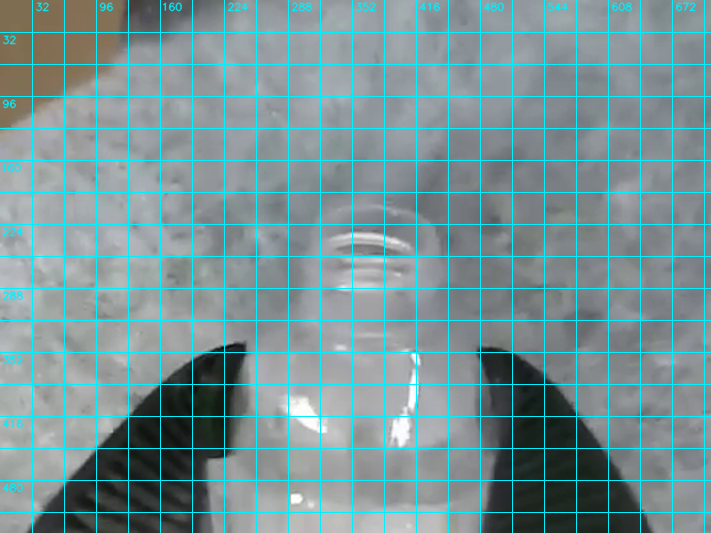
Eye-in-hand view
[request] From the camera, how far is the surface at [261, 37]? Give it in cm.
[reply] approximately 11.0 centimeters
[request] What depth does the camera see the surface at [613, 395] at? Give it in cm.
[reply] approximately 13.4 centimeters
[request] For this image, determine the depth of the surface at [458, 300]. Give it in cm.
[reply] approximately 12.3 centimeters
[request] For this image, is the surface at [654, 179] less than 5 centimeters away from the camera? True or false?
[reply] false
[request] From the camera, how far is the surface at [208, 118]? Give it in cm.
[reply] approximately 11.7 centimeters
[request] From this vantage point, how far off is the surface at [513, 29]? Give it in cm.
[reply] approximately 10.5 centimeters
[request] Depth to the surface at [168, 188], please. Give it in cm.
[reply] approximately 12.4 centimeters
